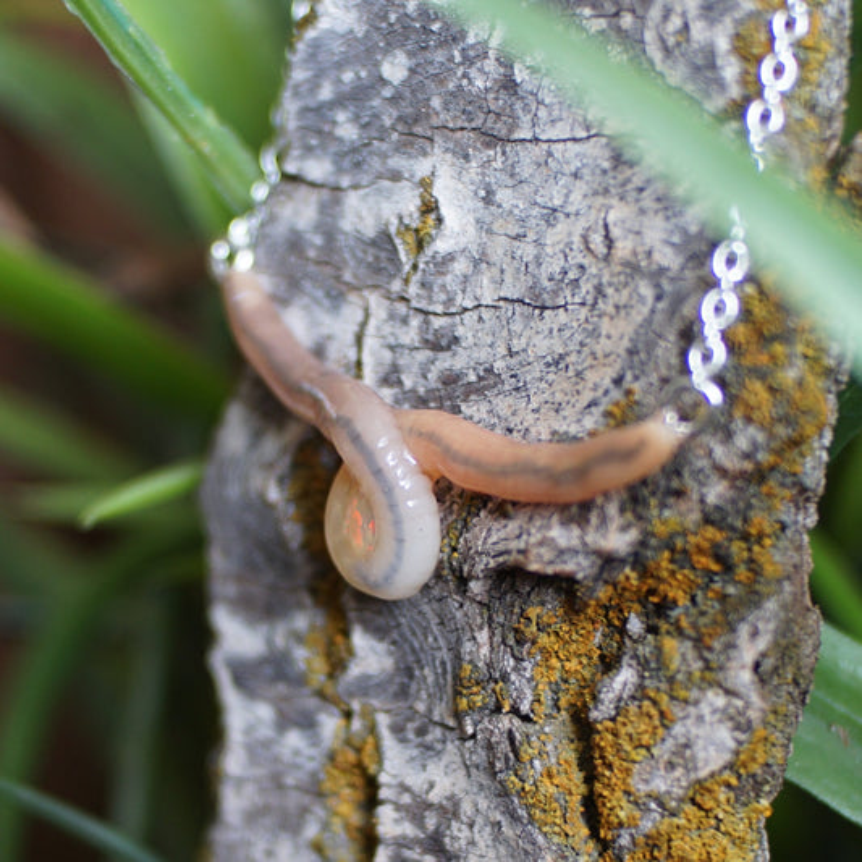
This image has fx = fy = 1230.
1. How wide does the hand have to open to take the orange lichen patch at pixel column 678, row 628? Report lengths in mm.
Approximately 24 mm
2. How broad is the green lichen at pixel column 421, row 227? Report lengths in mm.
Approximately 4 mm
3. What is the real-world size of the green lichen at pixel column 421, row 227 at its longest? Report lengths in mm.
Approximately 10 mm
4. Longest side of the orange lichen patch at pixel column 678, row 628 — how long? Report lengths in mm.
Approximately 48 mm
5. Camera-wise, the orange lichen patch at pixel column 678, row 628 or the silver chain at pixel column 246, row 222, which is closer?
The orange lichen patch
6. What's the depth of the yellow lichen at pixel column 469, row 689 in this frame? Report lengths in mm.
Approximately 115 mm
